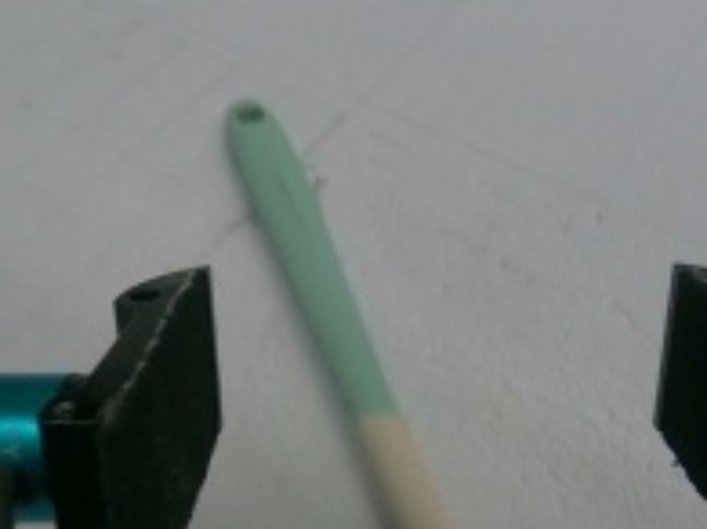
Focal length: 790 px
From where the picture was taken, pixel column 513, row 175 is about 21 centimeters away.
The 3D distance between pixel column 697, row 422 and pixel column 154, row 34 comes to 21 centimeters.
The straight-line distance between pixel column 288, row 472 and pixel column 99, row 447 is 9 centimeters.
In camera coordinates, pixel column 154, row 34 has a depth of 25 centimeters.
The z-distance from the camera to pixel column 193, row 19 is 25 centimeters.
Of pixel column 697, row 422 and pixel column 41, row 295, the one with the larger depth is pixel column 41, row 295.
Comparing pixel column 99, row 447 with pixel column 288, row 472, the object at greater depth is pixel column 288, row 472.
